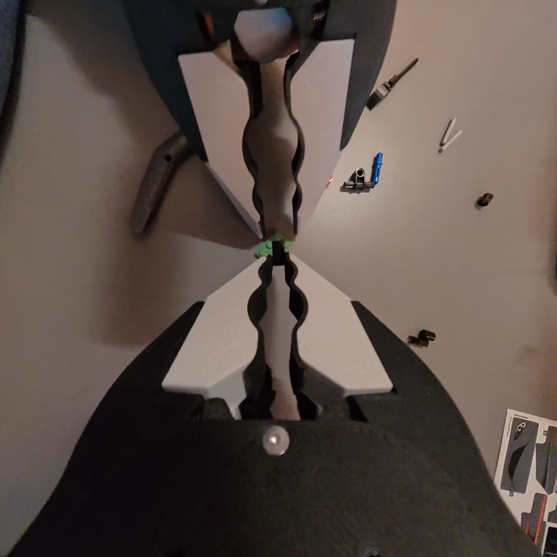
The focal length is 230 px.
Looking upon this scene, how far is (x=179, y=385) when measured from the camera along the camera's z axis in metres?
0.064

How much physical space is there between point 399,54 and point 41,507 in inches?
16.56

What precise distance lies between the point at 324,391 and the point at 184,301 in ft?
0.424

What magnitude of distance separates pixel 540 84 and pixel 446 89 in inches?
3.51

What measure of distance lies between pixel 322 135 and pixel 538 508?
1.062ft

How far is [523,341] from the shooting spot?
193 millimetres

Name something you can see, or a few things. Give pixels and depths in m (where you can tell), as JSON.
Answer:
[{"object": "green corner plate", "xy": [272, 245]}, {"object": "blue pin", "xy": [377, 168], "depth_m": 0.182}, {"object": "black connector", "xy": [357, 180], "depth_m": 0.180}, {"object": "curved grey panel", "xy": [156, 184], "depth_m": 0.162}]

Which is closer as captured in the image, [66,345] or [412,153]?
[66,345]

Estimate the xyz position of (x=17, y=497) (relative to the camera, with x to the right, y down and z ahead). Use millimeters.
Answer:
(-168, 141, 151)

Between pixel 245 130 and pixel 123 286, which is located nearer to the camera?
pixel 245 130

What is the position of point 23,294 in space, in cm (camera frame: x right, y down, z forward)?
(-17.0, 1.1, 15.6)

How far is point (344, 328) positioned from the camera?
0.268 ft

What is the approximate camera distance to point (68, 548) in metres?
0.036

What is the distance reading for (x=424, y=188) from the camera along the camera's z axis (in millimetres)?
190

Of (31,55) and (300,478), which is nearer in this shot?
(300,478)

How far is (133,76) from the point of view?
6.69 inches

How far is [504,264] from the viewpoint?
19.4cm

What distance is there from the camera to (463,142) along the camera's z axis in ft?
0.641
